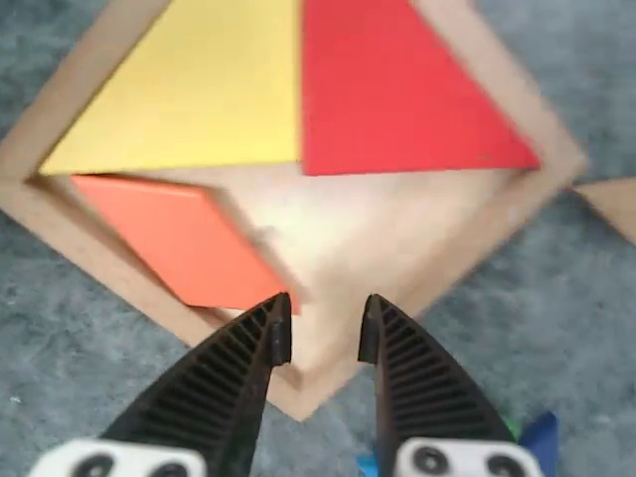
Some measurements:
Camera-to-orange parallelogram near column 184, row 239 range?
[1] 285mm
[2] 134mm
[2]

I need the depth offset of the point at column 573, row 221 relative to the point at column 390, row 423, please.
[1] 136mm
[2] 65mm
[2]

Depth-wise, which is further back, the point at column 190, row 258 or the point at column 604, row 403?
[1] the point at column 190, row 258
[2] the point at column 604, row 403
[2]

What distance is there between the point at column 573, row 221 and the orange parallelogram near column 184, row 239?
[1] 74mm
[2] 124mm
[2]

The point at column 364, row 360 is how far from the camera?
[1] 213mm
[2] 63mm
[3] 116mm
[3]

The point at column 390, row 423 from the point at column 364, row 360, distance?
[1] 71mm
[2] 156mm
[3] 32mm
[3]

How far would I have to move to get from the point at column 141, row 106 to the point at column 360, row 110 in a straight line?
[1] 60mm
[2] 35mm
[1]

